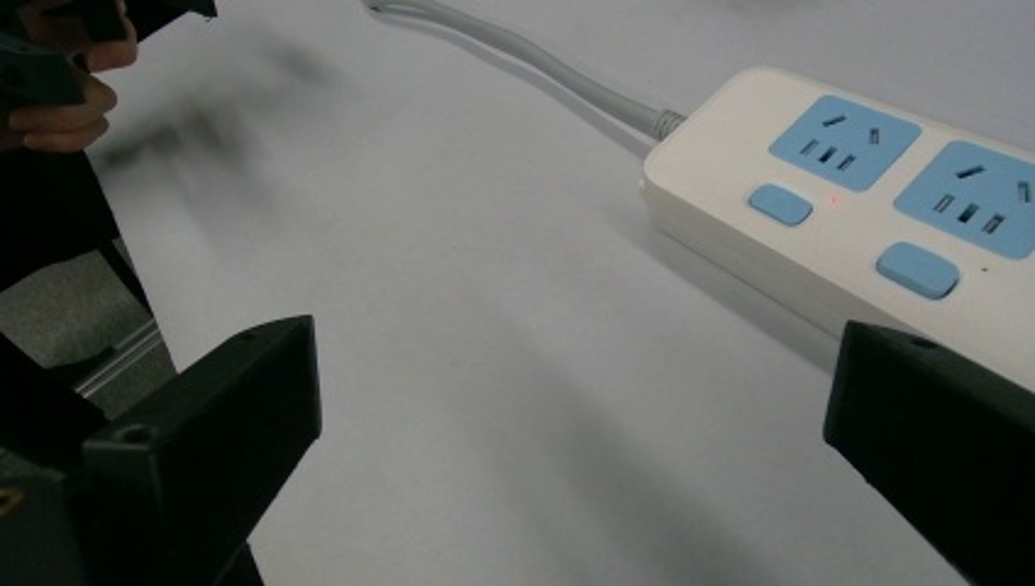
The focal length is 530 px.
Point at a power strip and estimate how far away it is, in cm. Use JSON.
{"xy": [858, 206], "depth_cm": 16.1}
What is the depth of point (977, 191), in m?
0.152
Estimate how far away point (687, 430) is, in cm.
16.8
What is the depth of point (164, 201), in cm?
32.4
